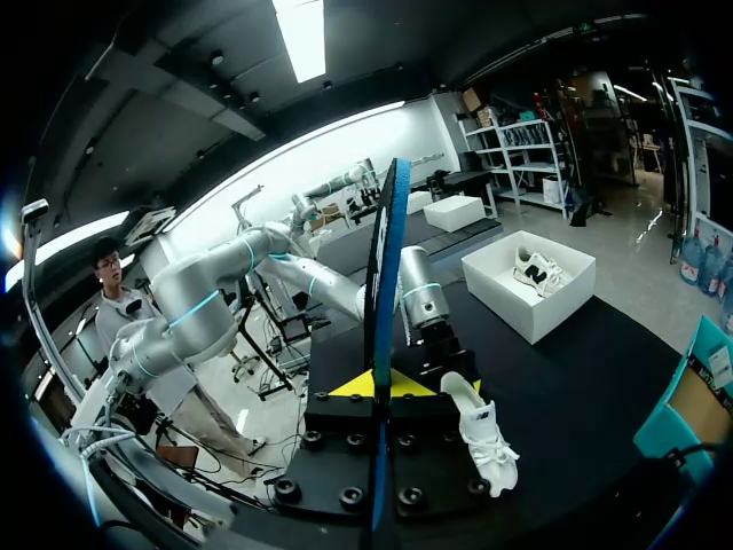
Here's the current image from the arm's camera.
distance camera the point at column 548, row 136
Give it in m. 2.208 m
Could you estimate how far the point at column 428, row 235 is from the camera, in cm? 159.4 cm
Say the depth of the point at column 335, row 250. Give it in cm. 220.1 cm
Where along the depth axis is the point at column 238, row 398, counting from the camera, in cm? 197.7 cm
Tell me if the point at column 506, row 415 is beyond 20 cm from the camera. yes
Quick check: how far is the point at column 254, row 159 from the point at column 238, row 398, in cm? 406.8 cm
